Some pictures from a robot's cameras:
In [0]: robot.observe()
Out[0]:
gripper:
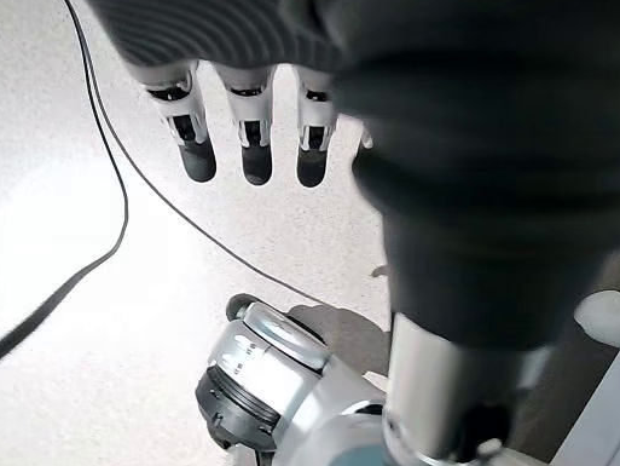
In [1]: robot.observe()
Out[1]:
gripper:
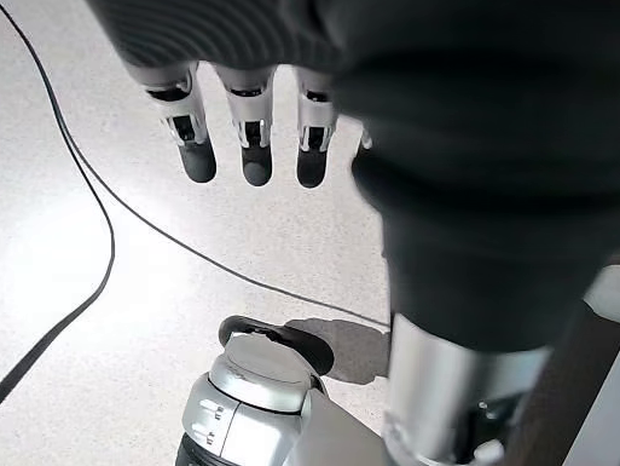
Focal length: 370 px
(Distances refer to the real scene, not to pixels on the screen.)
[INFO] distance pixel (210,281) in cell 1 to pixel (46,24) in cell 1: 48.0 cm
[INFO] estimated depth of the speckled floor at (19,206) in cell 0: 56.3 cm
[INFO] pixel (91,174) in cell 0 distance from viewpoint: 59.3 cm
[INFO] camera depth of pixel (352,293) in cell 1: 62.6 cm
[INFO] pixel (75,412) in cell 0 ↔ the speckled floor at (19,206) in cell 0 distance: 33.7 cm
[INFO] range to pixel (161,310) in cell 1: 57.2 cm
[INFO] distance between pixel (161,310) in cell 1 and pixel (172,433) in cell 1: 19.8 cm
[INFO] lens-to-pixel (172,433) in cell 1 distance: 53.8 cm
